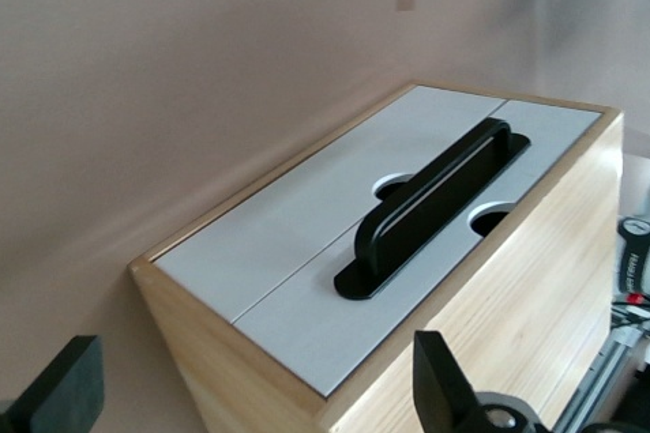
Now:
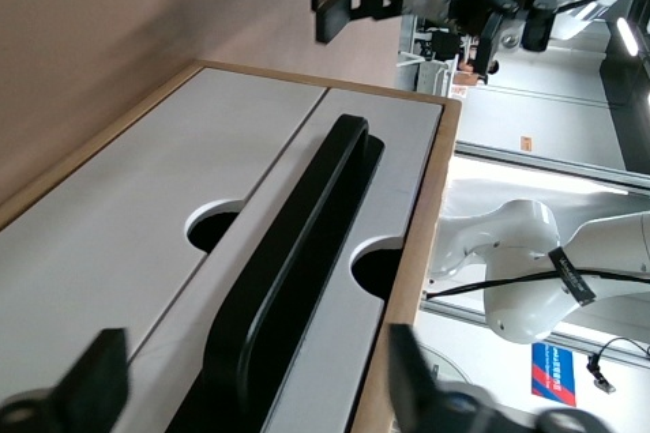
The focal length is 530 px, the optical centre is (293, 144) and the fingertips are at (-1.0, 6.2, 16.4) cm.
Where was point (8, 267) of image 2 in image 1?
[274, 200]
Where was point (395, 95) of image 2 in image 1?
[562, 105]
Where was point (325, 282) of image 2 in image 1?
[446, 223]
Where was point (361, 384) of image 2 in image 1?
[448, 275]
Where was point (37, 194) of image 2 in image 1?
[295, 163]
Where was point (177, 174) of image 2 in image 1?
[377, 156]
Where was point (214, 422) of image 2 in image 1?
[359, 276]
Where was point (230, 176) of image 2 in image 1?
[410, 159]
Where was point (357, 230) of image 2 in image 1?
[484, 197]
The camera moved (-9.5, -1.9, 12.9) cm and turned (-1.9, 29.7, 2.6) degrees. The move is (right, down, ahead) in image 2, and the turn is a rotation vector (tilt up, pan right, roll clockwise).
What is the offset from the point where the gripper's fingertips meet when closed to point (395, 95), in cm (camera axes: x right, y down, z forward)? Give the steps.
In image 1: (562, 105)
Lens distortion: small
Corrected for the turn = (562, 105) rotated by (1.9, -29.7, -2.6) degrees = (265, 87)
Shift in x = 265 − 395 = -130 px
Pixels from centre = 265 − 293 = -28 px
Depth = (focal length × move right − pixels from centre × move ahead) ÷ shift = (530 × (-9.5) − (-28) × 12.9) ÷ (-130) = (-5035 − (-361.2)) ÷ (-130) = -4673.8 ÷ (-130) = 36.0 cm
Right of the camera = (x − centre x) × depth ÷ focal length = (395 − 293) × 36.0 ÷ 530 = 6.9 cm
Down from the camera = (y − centre y) × depth ÷ focal length = (95 − 144) × 36.0 ÷ 530 = -3.3 cm
Offset = (right, down, depth) − fingertips = (6.9, -3.3, 36.0) − (-1.0, 6.2, 16.4) = (7.9, -9.5, 19.6) cm
Between the fingers? no
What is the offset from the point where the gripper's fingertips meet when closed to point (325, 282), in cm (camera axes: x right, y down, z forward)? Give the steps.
In image 1: (446, 223)
Lens distortion: small
Corrected for the turn = (446, 223) rotated by (1.9, -29.7, -2.6) degrees = (168, 203)
Shift in x = 168 − 325 = -157 px
Pixels from centre = 168 − 293 = -125 px
Depth = (focal length × move right − pixels from centre × move ahead) ÷ shift = (530 × (-9.5) − (-125) × 12.9) ÷ (-157) = (-5035 − (-1612.5)) ÷ (-157) = -3422.5 ÷ (-157) = 21.8 cm
Right of the camera = (x − centre x) × depth ÷ focal length = (325 − 293) × 21.8 ÷ 530 = 1.3 cm
Down from the camera = (y − centre y) × depth ÷ focal length = (282 − 144) × 21.8 ÷ 530 = 5.7 cm
Offset = (right, down, depth) − fingertips = (1.3, 5.7, 21.8) − (-1.0, 6.2, 16.4) = (2.3, -0.5, 5.4) cm
Between the fingers? no
